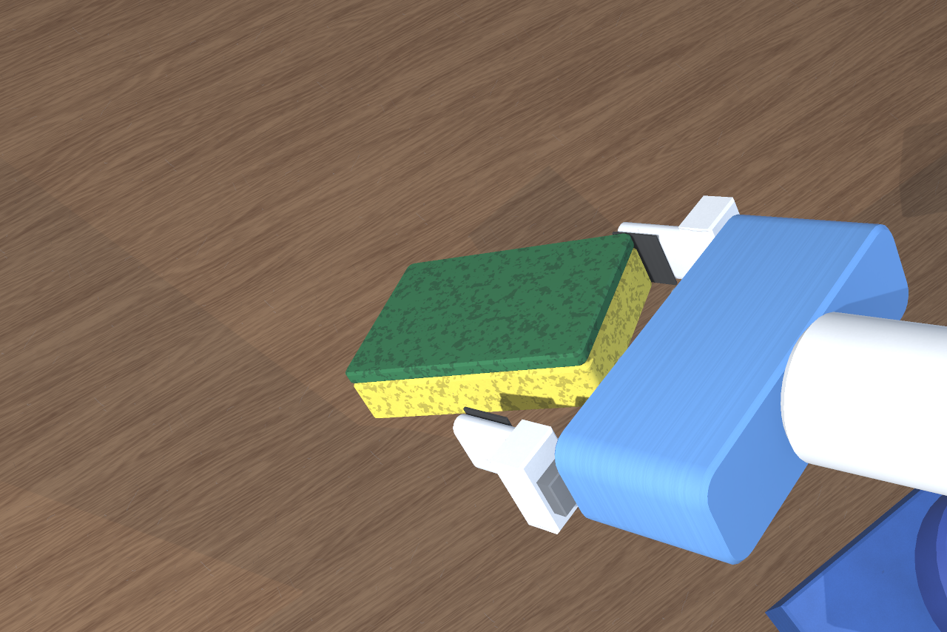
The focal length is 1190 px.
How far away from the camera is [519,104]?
5.820 feet

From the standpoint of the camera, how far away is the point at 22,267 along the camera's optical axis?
5.077 feet

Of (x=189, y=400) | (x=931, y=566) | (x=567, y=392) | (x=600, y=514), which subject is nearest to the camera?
(x=600, y=514)

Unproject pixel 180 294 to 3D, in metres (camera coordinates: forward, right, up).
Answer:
(1.570, -0.388, 0.029)

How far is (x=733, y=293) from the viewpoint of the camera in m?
0.38

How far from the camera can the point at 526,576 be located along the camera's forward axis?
150.4cm

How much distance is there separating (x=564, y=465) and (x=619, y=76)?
1.53 meters

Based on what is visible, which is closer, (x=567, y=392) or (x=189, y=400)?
(x=567, y=392)

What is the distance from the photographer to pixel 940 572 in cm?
74.7

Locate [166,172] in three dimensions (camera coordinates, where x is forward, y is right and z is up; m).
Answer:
(1.634, -0.422, 0.197)

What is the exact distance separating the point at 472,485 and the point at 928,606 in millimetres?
828

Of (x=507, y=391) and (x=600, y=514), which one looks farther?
(x=507, y=391)

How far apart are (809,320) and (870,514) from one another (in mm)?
1359

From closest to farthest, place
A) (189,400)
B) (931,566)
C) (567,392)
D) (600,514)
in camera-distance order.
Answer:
(600,514) → (567,392) → (931,566) → (189,400)

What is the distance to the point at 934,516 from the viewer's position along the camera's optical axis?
0.78 meters

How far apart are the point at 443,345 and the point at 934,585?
462 millimetres

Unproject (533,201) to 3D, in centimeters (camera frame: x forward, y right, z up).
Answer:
(171.4, 8.7, 16.5)

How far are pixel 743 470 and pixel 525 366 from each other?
102mm

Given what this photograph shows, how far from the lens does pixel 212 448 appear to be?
59.01 inches

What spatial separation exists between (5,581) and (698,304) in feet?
4.03

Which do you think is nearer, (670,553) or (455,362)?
(455,362)

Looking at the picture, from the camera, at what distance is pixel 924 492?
80.2cm

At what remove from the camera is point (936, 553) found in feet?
2.47
